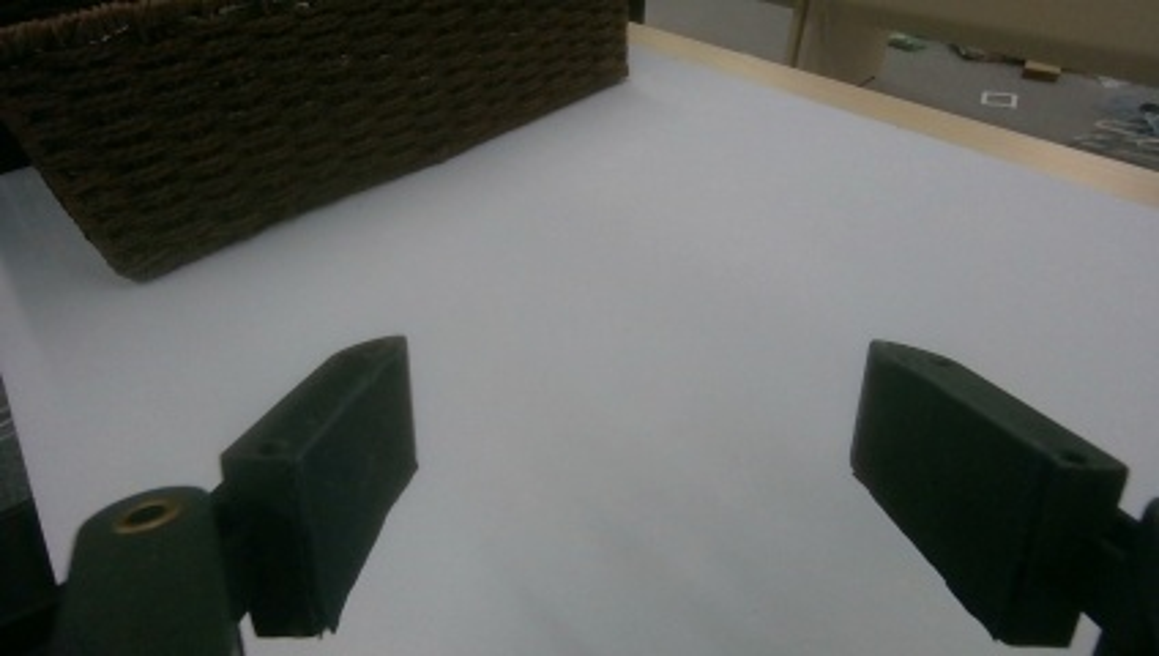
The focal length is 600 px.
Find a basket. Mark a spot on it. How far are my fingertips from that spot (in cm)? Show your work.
Where the fingertips would meet: pixel (625, 362), depth: about 11.2 cm
Basket: pixel (315, 110), depth: about 32.8 cm
Ahead = object depth - fingertip depth = 32.8 - 11.2 = 21.6 cm
Right of the fingertips: about -15.5 cm
Down from the fingertips: about -12.7 cm
Straight-line distance = sqrt(ahead^2 + right^2 + down^2) = sqrt(21.6^2 + (-15.5)^2 + (-12.7)^2) = 29.5 cm
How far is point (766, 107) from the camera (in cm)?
43.4
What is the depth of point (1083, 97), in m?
1.762
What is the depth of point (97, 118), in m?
0.270
